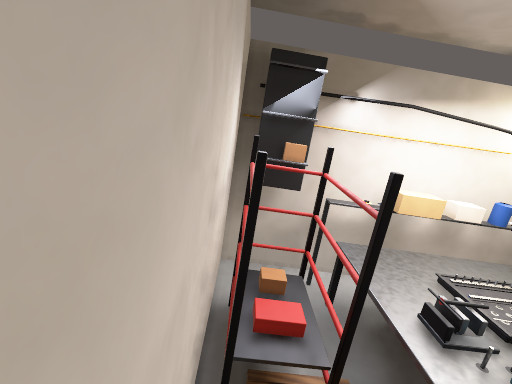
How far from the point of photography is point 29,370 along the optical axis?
0.176 meters

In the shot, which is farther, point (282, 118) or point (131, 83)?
point (282, 118)

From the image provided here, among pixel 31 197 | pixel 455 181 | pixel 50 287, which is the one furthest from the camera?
pixel 455 181

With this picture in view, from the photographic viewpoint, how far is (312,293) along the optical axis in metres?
3.198

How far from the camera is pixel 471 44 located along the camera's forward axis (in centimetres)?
300.8

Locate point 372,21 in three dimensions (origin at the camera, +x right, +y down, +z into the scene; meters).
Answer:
(1.230, -1.801, 2.829)

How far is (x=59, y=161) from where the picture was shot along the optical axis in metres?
0.175

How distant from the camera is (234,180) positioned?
333.7 centimetres

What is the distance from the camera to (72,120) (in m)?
0.182

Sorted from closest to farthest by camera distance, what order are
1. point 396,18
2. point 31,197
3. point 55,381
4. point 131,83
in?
point 31,197, point 55,381, point 131,83, point 396,18

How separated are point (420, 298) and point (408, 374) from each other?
77.6cm

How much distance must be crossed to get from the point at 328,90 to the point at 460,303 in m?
2.370

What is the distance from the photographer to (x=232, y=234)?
353.6 centimetres

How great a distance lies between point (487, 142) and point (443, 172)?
0.601m

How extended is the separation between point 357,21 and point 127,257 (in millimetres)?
3444

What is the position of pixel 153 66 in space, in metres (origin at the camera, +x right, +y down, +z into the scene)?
(-0.119, -0.145, 0.310)

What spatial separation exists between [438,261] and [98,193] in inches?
132.30

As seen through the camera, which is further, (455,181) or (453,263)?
(455,181)

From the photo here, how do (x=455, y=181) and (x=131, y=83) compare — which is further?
(x=455, y=181)

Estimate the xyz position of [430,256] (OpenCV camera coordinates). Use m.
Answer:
(1.884, 0.696, 2.892)

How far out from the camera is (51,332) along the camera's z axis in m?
0.193

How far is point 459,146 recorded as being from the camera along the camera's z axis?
10.658ft

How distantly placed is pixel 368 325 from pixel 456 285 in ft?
3.243
